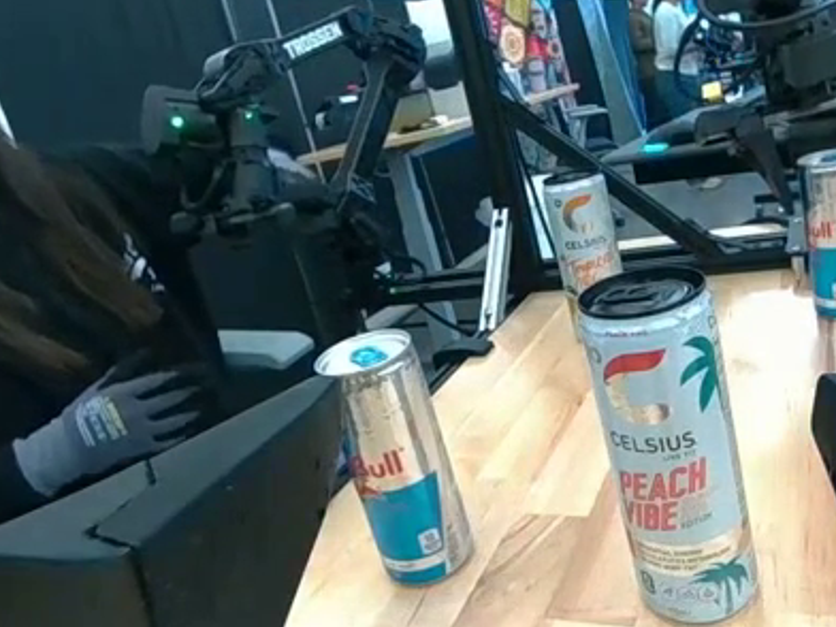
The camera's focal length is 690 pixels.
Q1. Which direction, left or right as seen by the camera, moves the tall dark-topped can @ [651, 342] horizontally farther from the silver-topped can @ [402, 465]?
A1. right

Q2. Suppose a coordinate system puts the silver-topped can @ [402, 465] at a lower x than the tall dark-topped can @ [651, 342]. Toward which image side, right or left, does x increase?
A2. right

